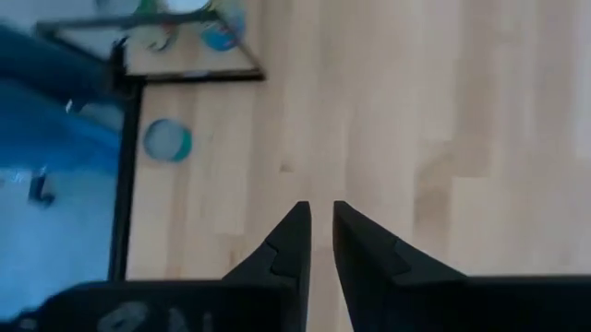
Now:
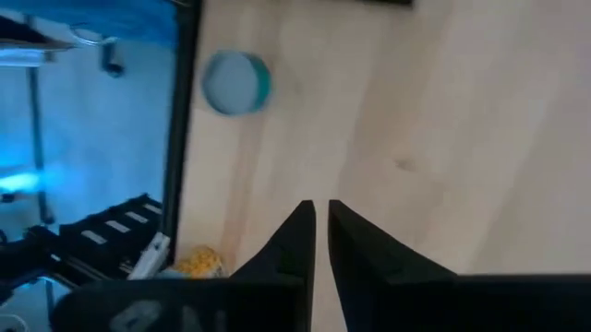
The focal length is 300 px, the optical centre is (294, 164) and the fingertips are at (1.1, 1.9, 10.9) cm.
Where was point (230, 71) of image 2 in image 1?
[163, 131]
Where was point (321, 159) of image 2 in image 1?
[232, 179]
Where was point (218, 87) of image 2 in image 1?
[155, 142]
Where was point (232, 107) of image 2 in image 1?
[165, 154]
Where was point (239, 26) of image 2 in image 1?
[167, 106]
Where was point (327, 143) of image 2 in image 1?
[234, 167]
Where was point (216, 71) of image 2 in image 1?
[153, 132]
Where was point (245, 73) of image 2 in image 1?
[173, 130]
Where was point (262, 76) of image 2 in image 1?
[185, 131]
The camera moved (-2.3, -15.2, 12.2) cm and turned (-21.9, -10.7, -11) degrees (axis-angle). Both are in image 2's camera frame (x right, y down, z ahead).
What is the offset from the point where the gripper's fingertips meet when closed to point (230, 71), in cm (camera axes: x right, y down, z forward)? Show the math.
In image 1: (163, 131)
Lens distortion: small
Without the rotation = (163, 131) rotated by (21.9, 10.7, 11) degrees = (233, -12)
Parallax in y = -12 - 71 = -83 px
Pixels from centre = -12 - 164 = -176 px
Depth = (focal length × move down - pixels from centre × move ahead) / parallax = (300 × (-15.2) - (-176) × 12.2) / (-83) = (-4560 - (-2147.2)) / (-83) = -2412.8 / (-83) = 29.1 cm
Right of the camera ≈ -6.3 cm
Down from the camera ≈ -9.1 cm
From the fingertips = (right, down, depth) - fingertips = (-6.3, -9.1, 29.1) - (1.1, 1.9, 10.9) = (-7.4, -11.0, 18.2) cm
Between the fingers? no
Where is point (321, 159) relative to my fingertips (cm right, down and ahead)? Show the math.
In image 1: (232, 179)
Lens distortion: small
Without the rotation = (232, 179) rotated by (21.9, 10.7, 11) degrees = (297, 54)
Parallax in y = 54 - 159 = -105 px
Pixels from centre = 54 - 164 = -110 px
Depth = (focal length × move down - pixels from centre × move ahead) / parallax = (300 × (-15.2) - (-110) × 12.2) / (-105) = (-4560 - (-1342)) / (-105) = -3218 / (-105) = 30.6 cm
Right of the camera = (x - centre x) × depth / focal length = (321 - 294) × 30.6 / 300 = 2.8 cm
Down from the camera = (y - centre y) × depth / focal length = (159 - 164) × 30.6 / 300 = -0.5 cm
From the fingertips = (right, down, depth) - fingertips = (2.8, -0.5, 30.6) - (1.1, 1.9, 10.9) = (1.7, -2.4, 19.7) cm
Between the fingers? no
